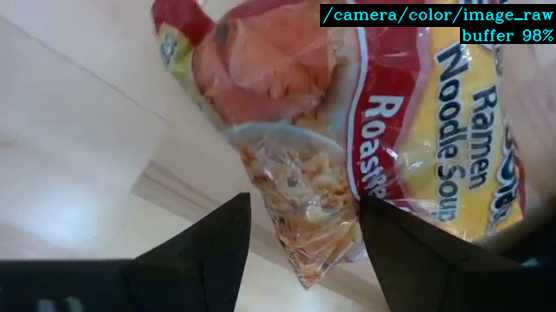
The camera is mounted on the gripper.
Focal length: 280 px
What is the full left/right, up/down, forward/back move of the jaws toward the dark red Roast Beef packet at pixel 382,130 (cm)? Looks like 2.0 cm to the right, 3.3 cm up and 1.2 cm back.
